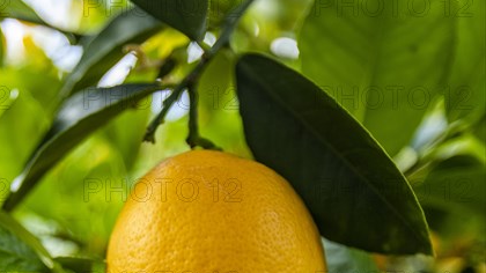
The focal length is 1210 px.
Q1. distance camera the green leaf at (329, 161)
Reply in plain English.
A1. About 37.3 cm.

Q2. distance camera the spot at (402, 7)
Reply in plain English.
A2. About 39.0 cm.

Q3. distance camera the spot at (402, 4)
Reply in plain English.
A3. About 39.0 cm.

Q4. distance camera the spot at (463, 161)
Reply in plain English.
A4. About 43.6 cm.

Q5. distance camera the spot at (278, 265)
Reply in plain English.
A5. About 34.7 cm.

